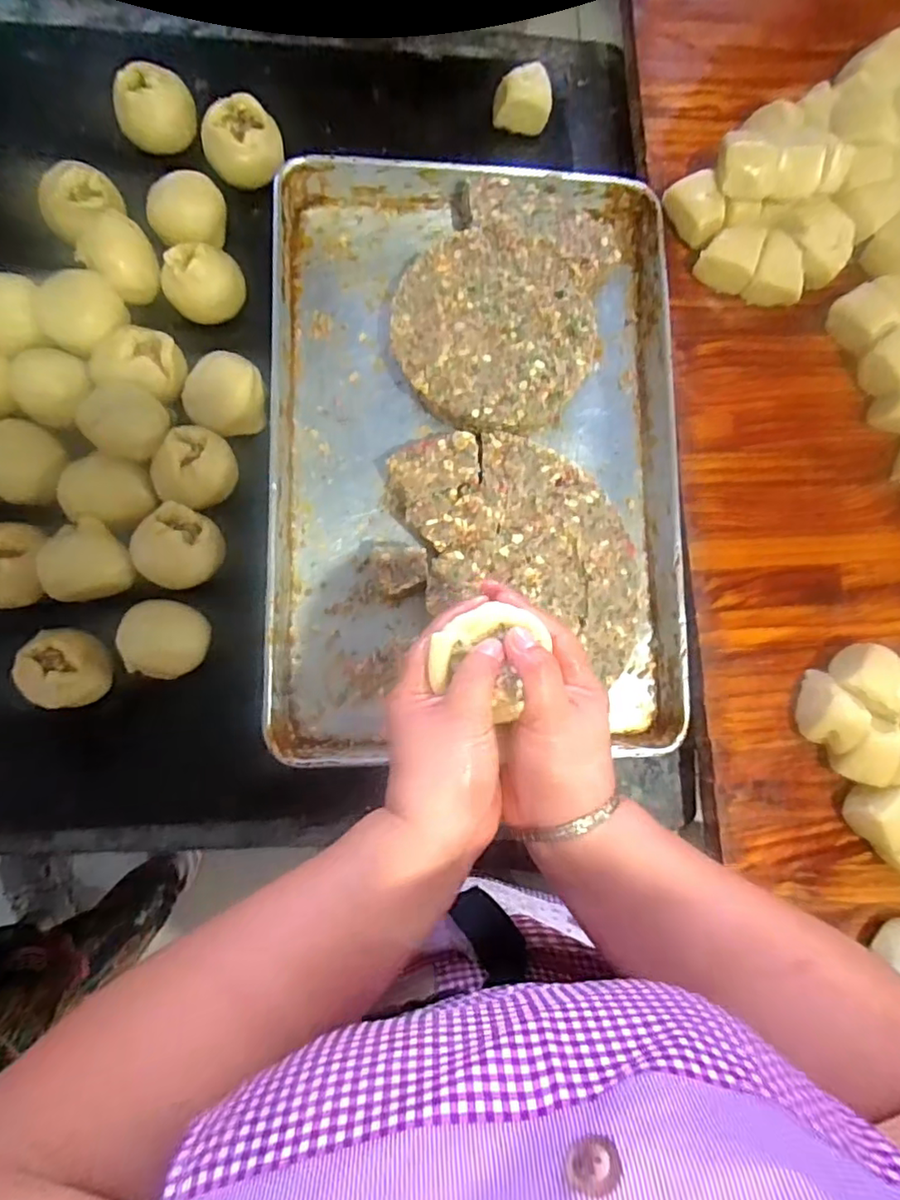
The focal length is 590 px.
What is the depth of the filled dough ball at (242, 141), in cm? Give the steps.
Endpoints: (242, 92), (242, 190)
True size ≈ 10.3 cm
Size in the image = 190 - 92 = 98 px
Depth = focal length × true size / size in the image = 590 × 10.3 / 98 = 62.0 cm
